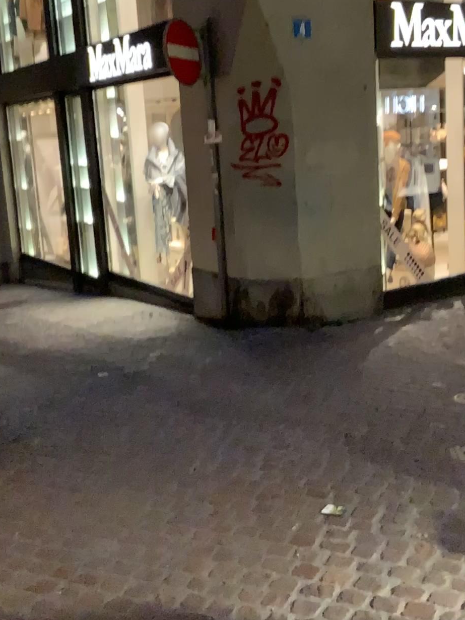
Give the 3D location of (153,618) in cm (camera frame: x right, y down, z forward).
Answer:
(-25, 97, 263)

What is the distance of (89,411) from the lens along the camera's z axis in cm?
475

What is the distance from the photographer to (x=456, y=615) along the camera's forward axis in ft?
8.46

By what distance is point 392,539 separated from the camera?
3.10 meters

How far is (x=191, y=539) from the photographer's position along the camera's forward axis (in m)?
3.16

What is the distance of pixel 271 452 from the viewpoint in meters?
4.07

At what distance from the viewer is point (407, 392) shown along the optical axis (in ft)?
16.3

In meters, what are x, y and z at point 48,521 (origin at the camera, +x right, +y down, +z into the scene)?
(-0.74, 0.85, 3.34)

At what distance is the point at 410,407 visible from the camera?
468cm

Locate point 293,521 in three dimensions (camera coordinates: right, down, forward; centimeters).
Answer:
(25, 84, 330)

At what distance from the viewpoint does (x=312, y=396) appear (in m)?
4.96

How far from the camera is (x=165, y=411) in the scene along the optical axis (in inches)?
186
